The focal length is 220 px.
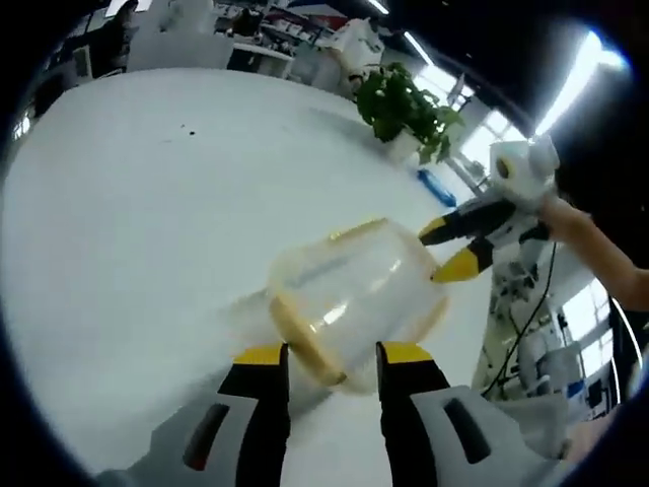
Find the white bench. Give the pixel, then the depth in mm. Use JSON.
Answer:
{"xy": [152, 223], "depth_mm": 163}

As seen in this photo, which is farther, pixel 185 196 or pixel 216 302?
pixel 185 196

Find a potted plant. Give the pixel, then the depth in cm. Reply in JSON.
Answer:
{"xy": [406, 107], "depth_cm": 48.0}

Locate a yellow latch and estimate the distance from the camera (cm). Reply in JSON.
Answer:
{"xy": [304, 339], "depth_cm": 11.2}

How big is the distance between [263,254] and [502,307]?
3329 millimetres

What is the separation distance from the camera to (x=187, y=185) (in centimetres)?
21.2

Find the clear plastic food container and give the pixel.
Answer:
(350, 304)

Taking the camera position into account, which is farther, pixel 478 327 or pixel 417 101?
pixel 417 101

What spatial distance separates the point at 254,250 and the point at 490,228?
28.1 centimetres

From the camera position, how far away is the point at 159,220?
0.17 metres

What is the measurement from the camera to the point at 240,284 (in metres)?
0.18

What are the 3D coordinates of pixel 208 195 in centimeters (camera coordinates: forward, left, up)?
(22.1, 14.5, 5.7)

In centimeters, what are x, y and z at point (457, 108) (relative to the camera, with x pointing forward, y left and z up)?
(162.0, -132.1, 141.4)

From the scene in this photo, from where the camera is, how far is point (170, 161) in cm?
21.7

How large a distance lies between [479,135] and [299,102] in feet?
15.50

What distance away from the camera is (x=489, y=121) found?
314.7 centimetres

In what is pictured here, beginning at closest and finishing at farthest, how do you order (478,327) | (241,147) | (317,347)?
(317,347) < (241,147) < (478,327)

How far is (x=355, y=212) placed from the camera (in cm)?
34.5

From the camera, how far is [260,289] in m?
0.19

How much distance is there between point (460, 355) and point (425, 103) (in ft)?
2.08

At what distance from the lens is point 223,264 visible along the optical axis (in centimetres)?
18.5
